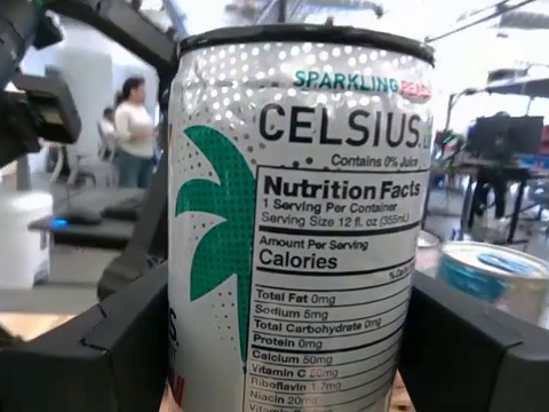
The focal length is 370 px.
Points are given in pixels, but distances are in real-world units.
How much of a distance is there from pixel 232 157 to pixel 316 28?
0.026 metres

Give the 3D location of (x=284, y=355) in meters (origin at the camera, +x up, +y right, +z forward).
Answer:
(-0.028, 0.002, 0.070)

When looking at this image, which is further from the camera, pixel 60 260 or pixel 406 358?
pixel 60 260

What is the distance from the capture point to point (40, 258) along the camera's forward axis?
2.508 m

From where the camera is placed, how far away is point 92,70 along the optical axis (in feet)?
13.479

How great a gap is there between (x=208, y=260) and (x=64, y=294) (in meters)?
2.764

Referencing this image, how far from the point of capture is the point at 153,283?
0.276ft

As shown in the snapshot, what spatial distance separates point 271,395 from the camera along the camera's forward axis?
0.072 meters

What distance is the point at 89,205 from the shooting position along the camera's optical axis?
1.083 meters

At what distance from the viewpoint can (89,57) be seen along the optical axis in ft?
13.371

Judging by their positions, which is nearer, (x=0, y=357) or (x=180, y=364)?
(x=0, y=357)

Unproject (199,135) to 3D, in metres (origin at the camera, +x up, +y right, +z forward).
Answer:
(0.013, -0.014, 0.067)

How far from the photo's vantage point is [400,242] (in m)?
0.075

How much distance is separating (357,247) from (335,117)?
0.078 ft

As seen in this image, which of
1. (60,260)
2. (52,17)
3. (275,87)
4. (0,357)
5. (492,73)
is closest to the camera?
(0,357)

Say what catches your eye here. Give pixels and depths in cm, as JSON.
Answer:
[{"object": "blue-topped can", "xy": [491, 275], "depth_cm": 19.2}]

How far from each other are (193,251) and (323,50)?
4.3 centimetres

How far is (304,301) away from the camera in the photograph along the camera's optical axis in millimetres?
67
